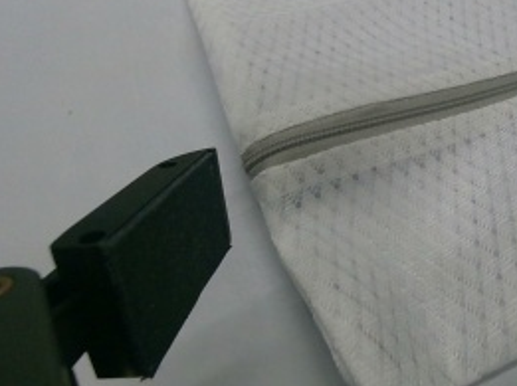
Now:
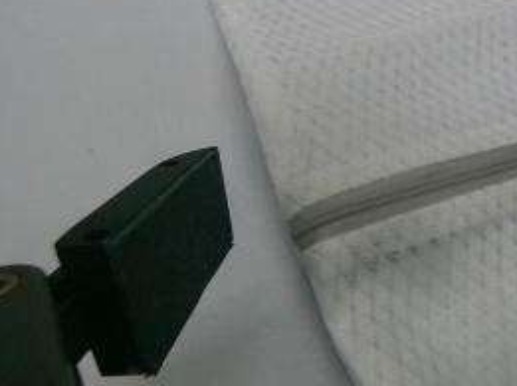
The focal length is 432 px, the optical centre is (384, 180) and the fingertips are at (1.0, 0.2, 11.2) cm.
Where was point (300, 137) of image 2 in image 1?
[253, 85]
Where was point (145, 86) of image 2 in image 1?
[121, 58]
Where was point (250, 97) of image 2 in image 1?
[210, 56]
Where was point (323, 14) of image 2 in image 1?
out of view
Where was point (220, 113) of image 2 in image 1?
[187, 77]
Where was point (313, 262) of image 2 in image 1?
[261, 186]
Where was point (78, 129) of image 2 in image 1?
[60, 97]
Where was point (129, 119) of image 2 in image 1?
[106, 86]
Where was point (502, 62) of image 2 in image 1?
[447, 20]
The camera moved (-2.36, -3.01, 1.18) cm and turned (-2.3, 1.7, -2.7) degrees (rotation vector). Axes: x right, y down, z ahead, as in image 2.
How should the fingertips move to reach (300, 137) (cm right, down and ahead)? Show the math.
Same point in image 1: (253, 85)
Lens distortion: small
With the camera's turn undone = (253, 85) rotated by (2.3, -1.7, 2.7) degrees = (243, 59)
Shift in y = 59 − 137 = -78 px
Pixels from centre = 59 − 180 = -121 px
Depth = (focal length × move down − pixels from centre × move ahead) / shift = (432 × (-3.01) − (-121) × 1.18) / (-78) = (-1300.32 − (-142.78)) / (-78) = -1157.54 / (-78) = 14.8 cm
Right of the camera = (x − centre x) × depth / focal length = (300 − 384) × 14.8 / 432 = -2.9 cm
Down from the camera = (y − centre y) × depth / focal length = (137 − 180) × 14.8 / 432 = -1.5 cm
Offset = (right, down, depth) − fingertips = (-2.9, -1.5, 14.8) − (1.0, 0.2, 11.2) = (-3.9, -1.7, 3.6) cm
Between the fingers? no
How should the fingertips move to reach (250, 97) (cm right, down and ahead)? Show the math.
Same point in image 1: (210, 56)
Lens distortion: small
With the camera's turn undone = (210, 56) rotated by (2.3, -1.7, 2.7) degrees = (199, 27)
Shift in y = 27 − 97 = -70 px
Pixels from centre = 27 − 180 = -153 px
Depth = (focal length × move down − pixels from centre × move ahead) / shift = (432 × (-3.01) − (-153) × 1.18) / (-70) = (-1300.32 − (-180.54)) / (-70) = -1119.78 / (-70) = 16.0 cm
Right of the camera = (x − centre x) × depth / focal length = (250 − 384) × 16.0 / 432 = -5.0 cm
Down from the camera = (y − centre y) × depth / focal length = (97 − 180) × 16.0 / 432 = -3.1 cm
Offset = (right, down, depth) − fingertips = (-5.0, -3.1, 16.0) − (1.0, 0.2, 11.2) = (-6.0, -3.3, 4.8) cm
Between the fingers? no
